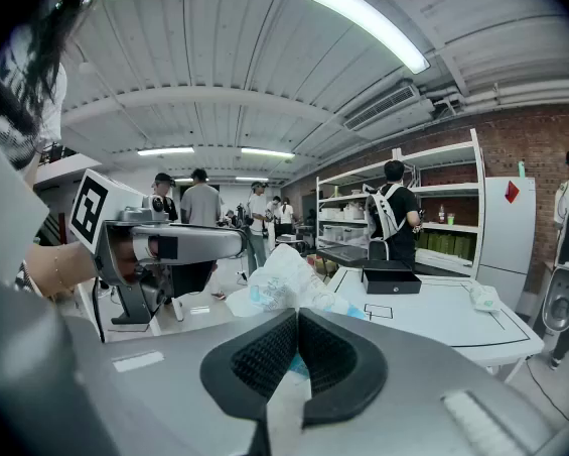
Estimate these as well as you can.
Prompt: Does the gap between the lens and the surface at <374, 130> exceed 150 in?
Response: no

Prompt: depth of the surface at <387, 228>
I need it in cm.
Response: 118.6 cm

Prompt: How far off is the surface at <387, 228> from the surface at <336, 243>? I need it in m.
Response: 1.792 m

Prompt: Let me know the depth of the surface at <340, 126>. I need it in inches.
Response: 94.3 in

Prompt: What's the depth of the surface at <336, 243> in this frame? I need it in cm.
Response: 294.5 cm

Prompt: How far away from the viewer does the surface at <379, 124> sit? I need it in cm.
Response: 192.8 cm

